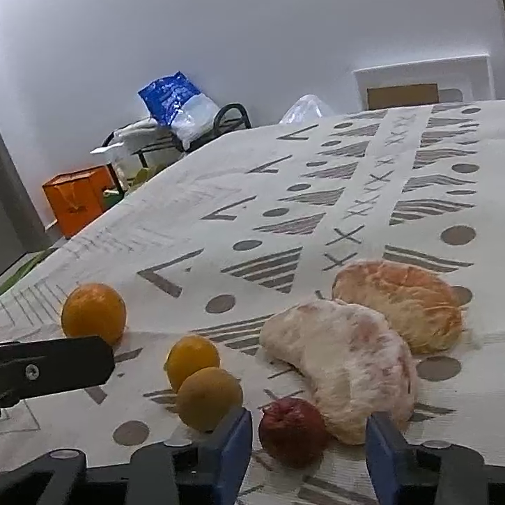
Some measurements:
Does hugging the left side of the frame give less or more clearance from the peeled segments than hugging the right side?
more

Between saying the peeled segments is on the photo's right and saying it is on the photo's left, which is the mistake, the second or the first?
the second

